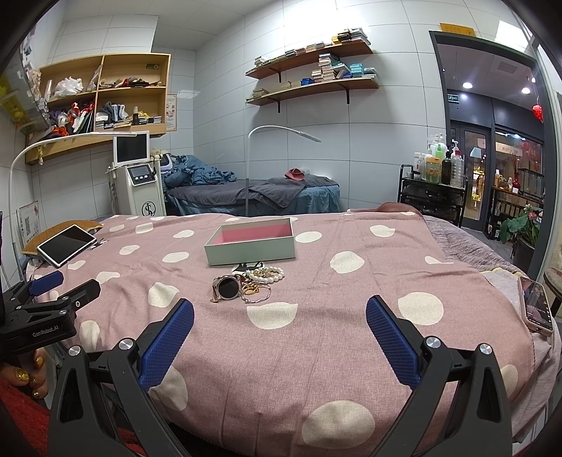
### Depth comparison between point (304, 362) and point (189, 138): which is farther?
point (189, 138)

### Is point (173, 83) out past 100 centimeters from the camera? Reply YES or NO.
YES

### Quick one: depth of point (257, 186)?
about 125 centimeters

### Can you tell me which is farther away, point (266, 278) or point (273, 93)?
point (273, 93)

